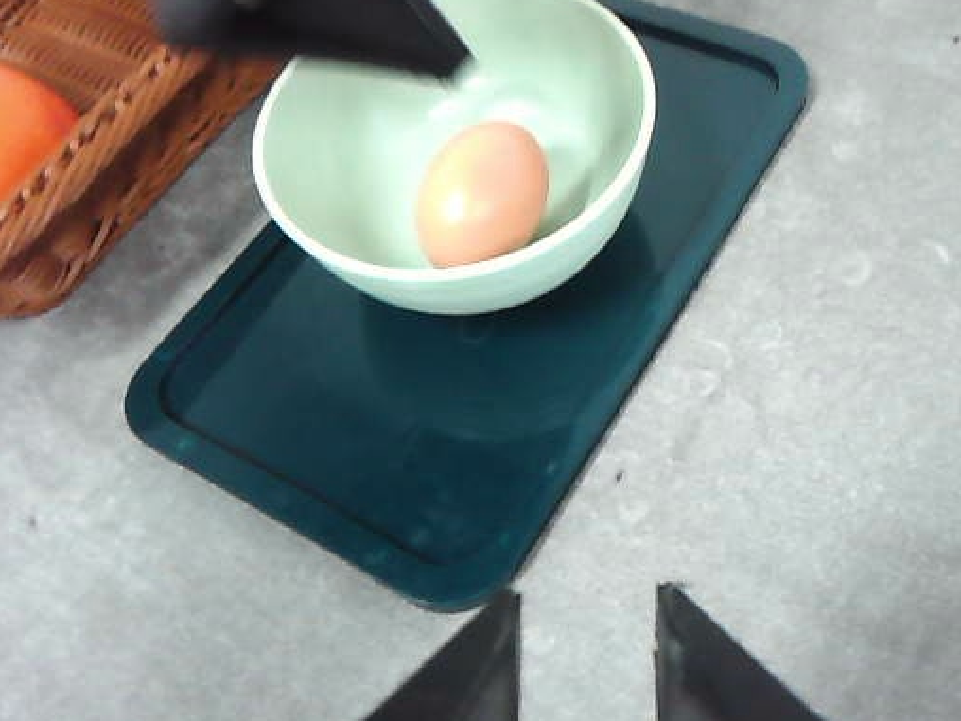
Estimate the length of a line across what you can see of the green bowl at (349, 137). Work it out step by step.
Real size: about 12.8 cm
Edges: (298, 245), (641, 52)
Size in pixels = sqrt((641 - 298)^2 + (245 - 52)^2) = 394 px
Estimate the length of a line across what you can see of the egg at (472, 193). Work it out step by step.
Real size: about 4.5 cm
Edges: (419, 193), (547, 193)
Size in pixels = 547 - 419 = 128 px
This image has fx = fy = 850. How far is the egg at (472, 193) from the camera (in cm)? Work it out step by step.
Distance from the camera = focal length * real size / size in pixels = 850 * 4.5 / 128 = 29.9 cm
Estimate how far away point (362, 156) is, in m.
0.322
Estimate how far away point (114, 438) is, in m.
0.310
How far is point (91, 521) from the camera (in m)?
0.296
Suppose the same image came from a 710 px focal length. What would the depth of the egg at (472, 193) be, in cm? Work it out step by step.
Distance from the camera = focal length * real size / size in pixels = 710 * 4.5 / 128 = 25.0 cm
